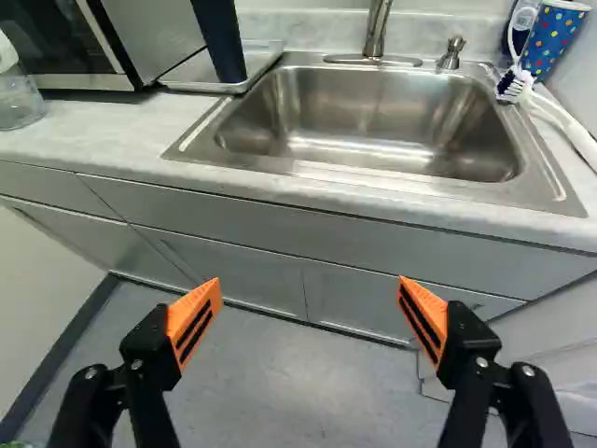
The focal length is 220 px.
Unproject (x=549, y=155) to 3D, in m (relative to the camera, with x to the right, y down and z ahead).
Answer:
(0.387, -0.125, 0.344)

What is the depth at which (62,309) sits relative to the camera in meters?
0.97

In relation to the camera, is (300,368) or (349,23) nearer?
(349,23)

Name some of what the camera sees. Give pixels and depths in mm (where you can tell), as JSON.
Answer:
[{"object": "shallow tray", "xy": [258, 62]}, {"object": "dotted blue cup", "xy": [552, 39]}, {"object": "dark blue cup", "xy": [220, 39], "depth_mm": 465}, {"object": "steel sink", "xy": [373, 121], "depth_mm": 665}, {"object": "white-handled brush", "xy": [514, 86], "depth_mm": 408}]

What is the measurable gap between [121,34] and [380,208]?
59.6cm

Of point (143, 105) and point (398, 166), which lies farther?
point (398, 166)

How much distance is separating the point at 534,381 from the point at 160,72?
76.7cm

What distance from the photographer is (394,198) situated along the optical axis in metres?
0.31

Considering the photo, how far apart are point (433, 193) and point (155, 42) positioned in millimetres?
671

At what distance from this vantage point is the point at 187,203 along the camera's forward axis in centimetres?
40.6

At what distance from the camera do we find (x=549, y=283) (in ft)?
1.17

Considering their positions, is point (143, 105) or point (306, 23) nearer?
point (143, 105)

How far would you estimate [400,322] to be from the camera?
2.334 ft

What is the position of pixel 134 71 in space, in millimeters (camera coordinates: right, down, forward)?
(-368, -347, 465)

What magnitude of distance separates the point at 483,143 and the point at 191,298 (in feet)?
1.93

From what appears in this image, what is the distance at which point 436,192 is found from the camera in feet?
1.01

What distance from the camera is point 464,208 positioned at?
292mm

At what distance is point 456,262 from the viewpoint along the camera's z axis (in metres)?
0.37
